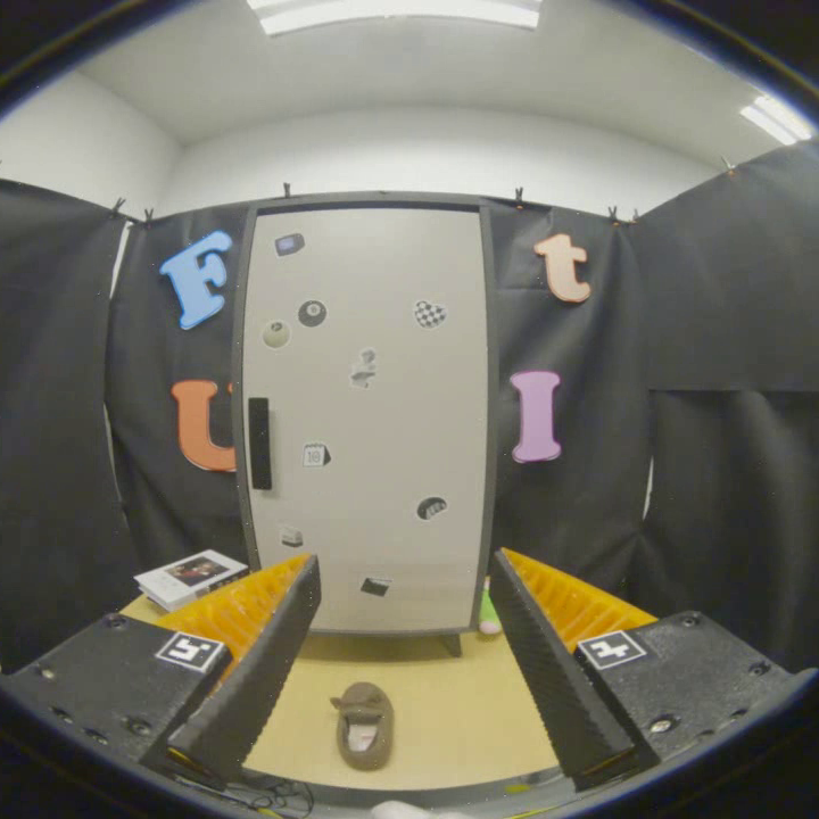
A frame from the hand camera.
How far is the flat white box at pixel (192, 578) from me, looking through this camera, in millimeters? Roughly 703 millimeters from the viewpoint.
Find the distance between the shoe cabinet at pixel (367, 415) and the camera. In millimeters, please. 552 millimeters or so.
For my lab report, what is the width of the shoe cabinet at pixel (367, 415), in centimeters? Looks like 40.4 centimeters.
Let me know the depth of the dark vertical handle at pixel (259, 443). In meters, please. Somewhere near 0.546 meters.
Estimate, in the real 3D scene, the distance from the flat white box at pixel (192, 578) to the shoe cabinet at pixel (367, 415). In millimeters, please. They're about 661 millimeters apart.
